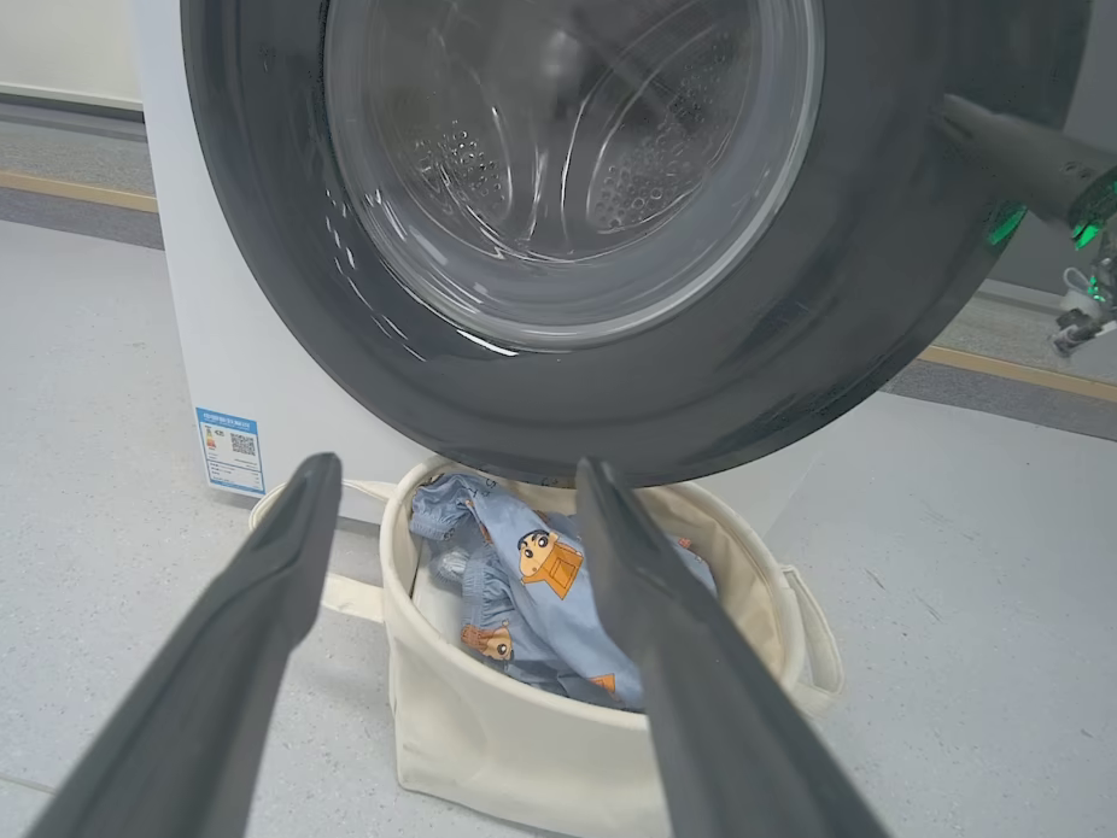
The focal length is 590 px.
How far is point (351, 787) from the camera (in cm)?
51.3
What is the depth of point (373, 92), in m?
0.451
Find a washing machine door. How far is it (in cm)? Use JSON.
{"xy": [252, 228], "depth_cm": 46.9}
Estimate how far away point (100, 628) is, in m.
0.591
